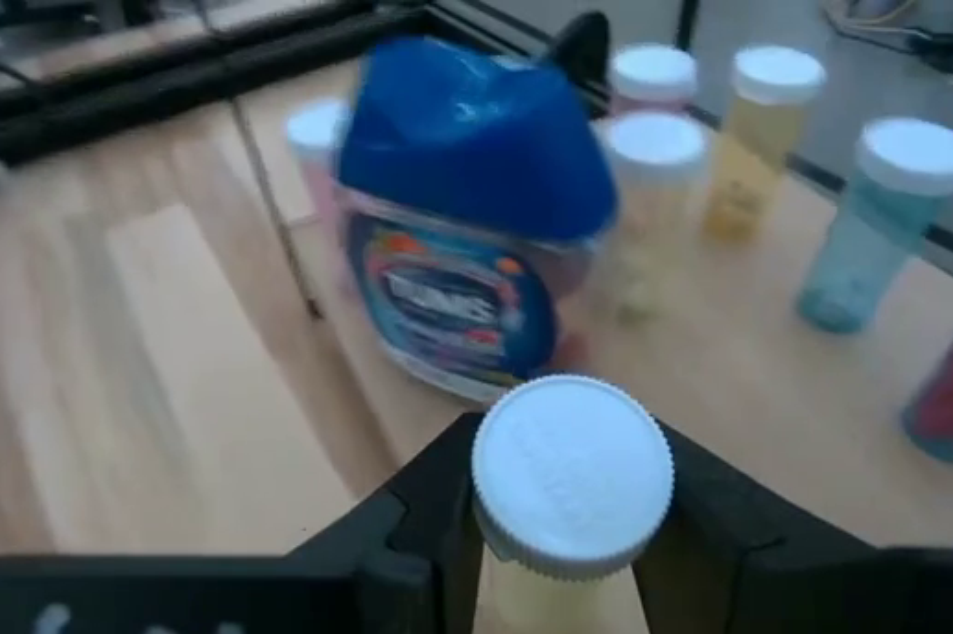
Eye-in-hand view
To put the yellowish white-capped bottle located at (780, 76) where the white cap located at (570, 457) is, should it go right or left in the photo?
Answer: left
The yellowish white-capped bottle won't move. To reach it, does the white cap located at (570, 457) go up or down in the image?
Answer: up
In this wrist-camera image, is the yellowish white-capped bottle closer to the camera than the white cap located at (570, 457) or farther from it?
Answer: farther
